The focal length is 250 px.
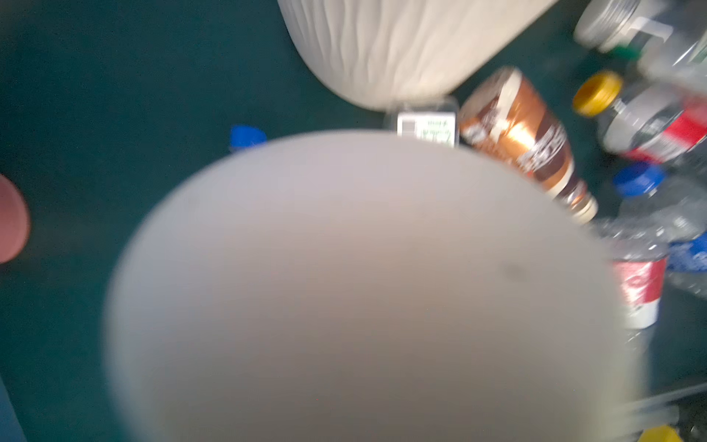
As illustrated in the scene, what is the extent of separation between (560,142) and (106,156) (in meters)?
0.419

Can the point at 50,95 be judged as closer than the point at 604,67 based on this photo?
Yes

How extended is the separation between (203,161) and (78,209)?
0.429 ft

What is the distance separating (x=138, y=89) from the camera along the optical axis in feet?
0.766

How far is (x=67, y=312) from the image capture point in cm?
25.9

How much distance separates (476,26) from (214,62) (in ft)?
0.735

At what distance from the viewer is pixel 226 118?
24.1 centimetres

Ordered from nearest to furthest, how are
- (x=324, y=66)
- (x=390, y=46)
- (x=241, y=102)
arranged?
(x=390, y=46) < (x=324, y=66) < (x=241, y=102)

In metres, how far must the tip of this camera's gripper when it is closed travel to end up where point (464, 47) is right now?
0.196

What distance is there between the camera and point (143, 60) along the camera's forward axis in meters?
0.230

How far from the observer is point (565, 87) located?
0.840ft

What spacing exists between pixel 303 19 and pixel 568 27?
0.266 meters

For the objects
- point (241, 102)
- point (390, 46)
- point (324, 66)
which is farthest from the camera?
point (241, 102)

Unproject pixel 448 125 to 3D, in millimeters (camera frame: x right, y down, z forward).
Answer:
(88, -96, 215)

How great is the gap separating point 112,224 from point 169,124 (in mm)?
111

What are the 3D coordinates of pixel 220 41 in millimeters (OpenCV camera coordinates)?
(-119, -176, 231)

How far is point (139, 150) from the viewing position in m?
0.241

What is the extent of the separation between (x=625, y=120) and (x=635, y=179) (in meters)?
0.052

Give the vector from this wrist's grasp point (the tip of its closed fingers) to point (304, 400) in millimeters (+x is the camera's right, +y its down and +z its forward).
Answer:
(-17, 9, 8)

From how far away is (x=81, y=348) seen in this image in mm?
265

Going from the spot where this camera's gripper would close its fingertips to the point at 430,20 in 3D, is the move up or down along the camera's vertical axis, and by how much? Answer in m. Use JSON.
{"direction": "up", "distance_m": 0.161}

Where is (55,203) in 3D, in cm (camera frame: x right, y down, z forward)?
(-28.7, -3.9, 24.4)

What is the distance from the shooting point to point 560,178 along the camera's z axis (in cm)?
22.1

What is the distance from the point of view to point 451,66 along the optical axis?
0.590 ft

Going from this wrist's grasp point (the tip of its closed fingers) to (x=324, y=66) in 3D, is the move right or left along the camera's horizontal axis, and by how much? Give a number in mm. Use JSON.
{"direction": "left", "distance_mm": 19}

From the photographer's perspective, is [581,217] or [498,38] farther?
[581,217]

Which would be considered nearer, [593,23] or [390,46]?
[390,46]
